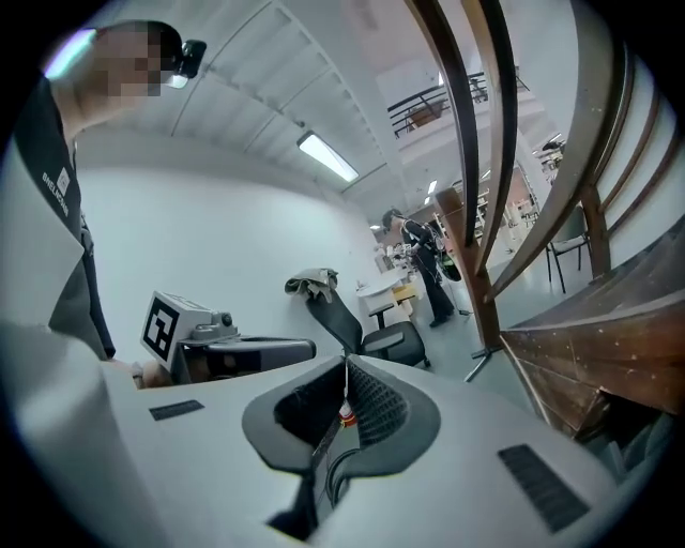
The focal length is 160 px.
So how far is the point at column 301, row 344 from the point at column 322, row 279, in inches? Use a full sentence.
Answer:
As the crow flies, the point at column 301, row 344 to the point at column 322, row 279 is 36 in.
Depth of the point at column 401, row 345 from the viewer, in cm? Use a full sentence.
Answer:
The distance from the camera to the point at column 401, row 345 is 104 cm.
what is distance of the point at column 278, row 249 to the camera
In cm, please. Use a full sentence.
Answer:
The camera sees the point at column 278, row 249 at a depth of 131 cm.
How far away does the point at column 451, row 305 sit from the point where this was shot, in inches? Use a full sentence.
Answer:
The z-distance from the camera to the point at column 451, row 305 is 71 in.
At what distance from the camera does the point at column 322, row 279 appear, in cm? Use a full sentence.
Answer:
Relative to the camera, the point at column 322, row 279 sits at a depth of 107 cm.
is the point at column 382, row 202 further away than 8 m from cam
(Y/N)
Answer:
N
